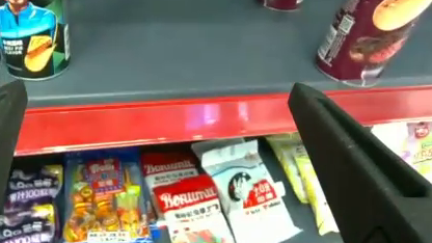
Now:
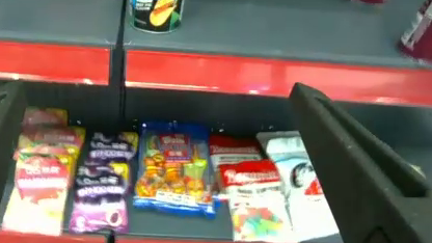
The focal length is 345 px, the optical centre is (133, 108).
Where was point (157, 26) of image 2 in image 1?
[36, 72]
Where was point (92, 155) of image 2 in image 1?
[12, 199]
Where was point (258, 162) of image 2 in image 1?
[194, 178]
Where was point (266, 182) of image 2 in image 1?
[204, 201]
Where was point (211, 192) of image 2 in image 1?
[148, 222]
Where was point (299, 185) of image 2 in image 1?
[238, 198]
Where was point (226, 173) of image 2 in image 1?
[162, 198]
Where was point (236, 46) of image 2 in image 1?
[136, 87]
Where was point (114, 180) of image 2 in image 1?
[39, 226]
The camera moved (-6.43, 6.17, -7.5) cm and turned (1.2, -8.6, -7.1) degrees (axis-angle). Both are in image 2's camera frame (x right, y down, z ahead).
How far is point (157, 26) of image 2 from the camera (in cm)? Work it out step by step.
In image 1: (36, 72)
Lens distortion: small
Without the rotation = (36, 72) rotated by (-1.2, 8.6, 7.1) degrees = (95, 72)
Parallax in x = 95 - 157 = -62 px
Pixels from centre = 95 - 133 = -38 px
Depth = (focal length * move right - pixels from centre * move ahead) / parallax = (345 * (-6.43) - (-38) * (-7.5)) / (-62) = (-2218.35 - 285) / (-62) = -2503.35 / (-62) = 40.4 cm
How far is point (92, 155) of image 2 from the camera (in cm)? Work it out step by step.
In image 1: (12, 199)
Lens distortion: small
Without the rotation = (12, 199) rotated by (-1.2, 8.6, 7.1) degrees = (57, 191)
Parallax in y = 191 - 155 = 36 px
Pixels from centre = 191 - 108 = 83 px
Depth = (focal length * move down - pixels from centre * move ahead) / parallax = (345 * 6.17 - 83 * (-7.5)) / 36 = (2128.65 - (-622.5)) / 36 = 2751.15 / 36 = 76.4 cm
